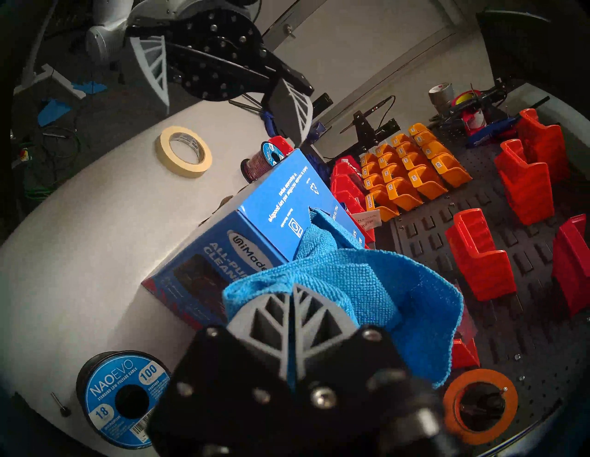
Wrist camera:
Query: Please report the distance between the lens and the spot at pixel 245,331.
Result: around 2.9 in
Query: Say which is nearer to the lens: the spot at pixel 373,174 or the spot at pixel 361,84.
Result: the spot at pixel 373,174
Query: I want to know how far the spot at pixel 497,264 is from the camera.
Result: around 11.5 in
Query: What's the depth to the spot at pixel 262,54?
Result: around 6.6 in
Query: Tell me the distance from the camera to the spot at pixel 222,182.
Result: around 20.3 in
